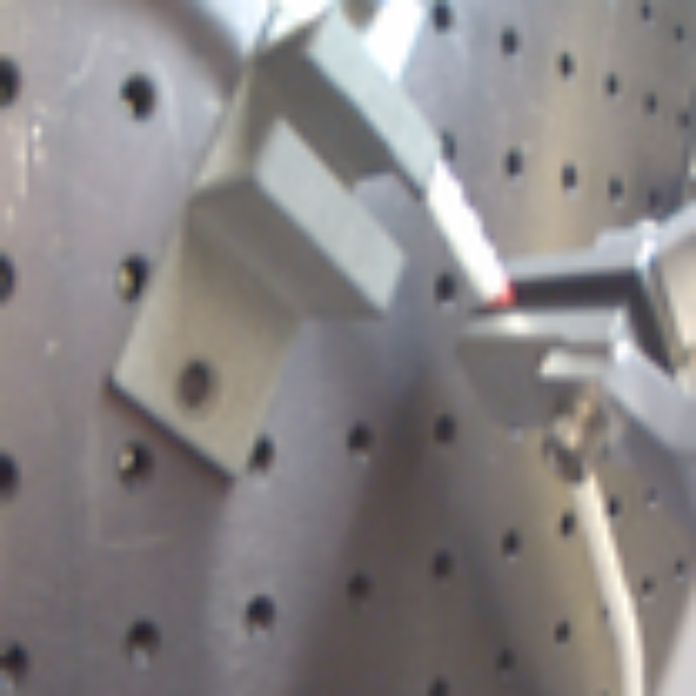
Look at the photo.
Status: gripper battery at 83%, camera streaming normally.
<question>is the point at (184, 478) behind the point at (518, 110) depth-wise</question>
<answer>no</answer>
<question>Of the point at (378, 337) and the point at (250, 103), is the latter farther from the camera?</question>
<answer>no</answer>
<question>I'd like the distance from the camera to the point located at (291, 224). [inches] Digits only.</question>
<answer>4.1</answer>
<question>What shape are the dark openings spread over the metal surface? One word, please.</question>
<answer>Round</answer>
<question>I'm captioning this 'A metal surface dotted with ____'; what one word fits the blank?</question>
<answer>Holes</answer>
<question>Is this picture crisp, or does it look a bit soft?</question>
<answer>It looks soft and blurry, with little fine detail.</answer>
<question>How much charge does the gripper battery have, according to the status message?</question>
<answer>The gripper battery is at 83%.</answer>
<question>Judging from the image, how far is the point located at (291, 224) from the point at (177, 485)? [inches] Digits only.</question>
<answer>1.7</answer>
